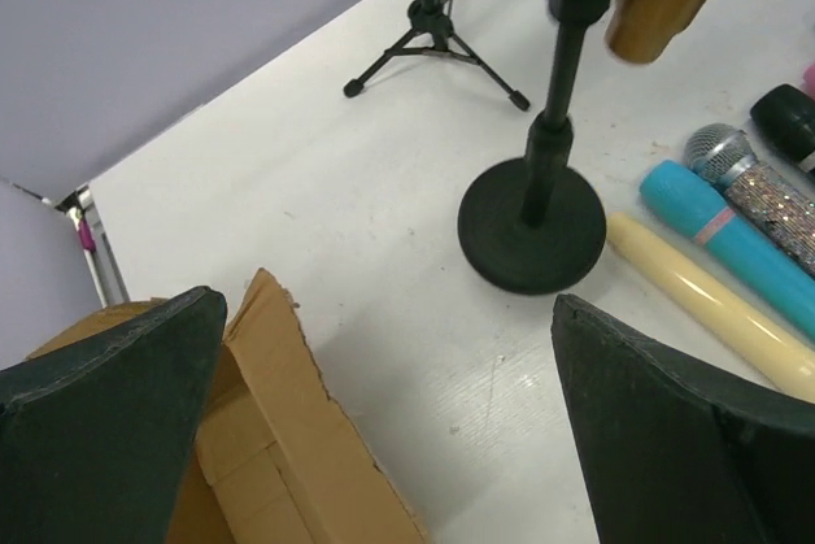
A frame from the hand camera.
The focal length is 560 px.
Operator: How far off is the cream microphone @ (806,375) from whoever took this picture, in millimeters? No need to be exact.
Robot: 387
Operator: What lateral offset separates the cream microphone @ (806,375) from the gripper's fingertips, in millimeters? No need to be exact. Use signs: + is right.
Robot: 284
Operator: How far forward, along the gripper's axis, is the cardboard box @ (313,482) from the tips of the jaws, in millimeters? No need to be exact.
Robot: 19
Operator: Is the cardboard box @ (313,482) on the gripper's right or left side?
Robot: left
